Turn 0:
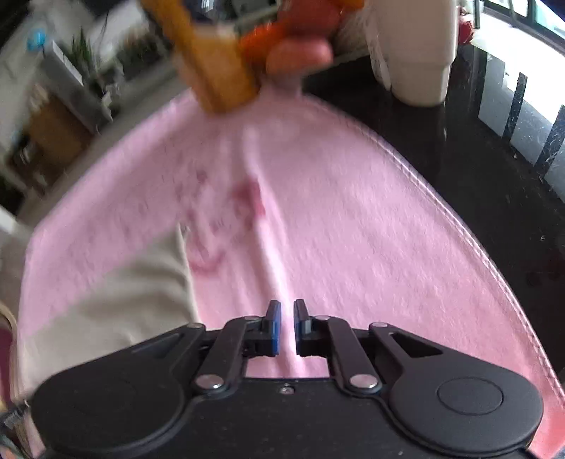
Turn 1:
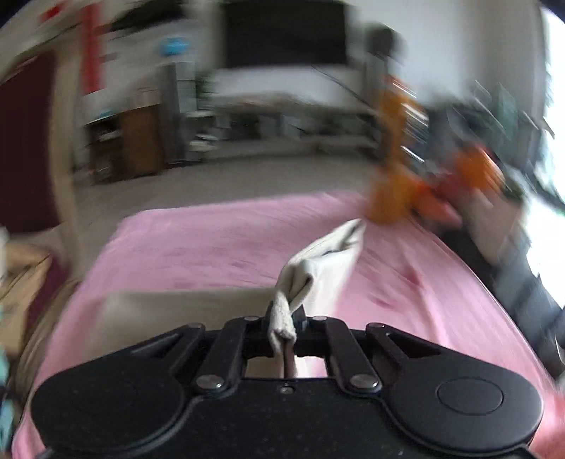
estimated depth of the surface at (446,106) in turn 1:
2.04 metres
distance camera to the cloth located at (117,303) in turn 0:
0.22 metres
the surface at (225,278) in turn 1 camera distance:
0.39 metres
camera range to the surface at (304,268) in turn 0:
0.18 metres
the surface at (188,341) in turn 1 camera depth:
0.07 metres
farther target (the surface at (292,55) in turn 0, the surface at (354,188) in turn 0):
the surface at (292,55) in turn 0
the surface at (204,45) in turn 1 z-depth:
1.76 metres
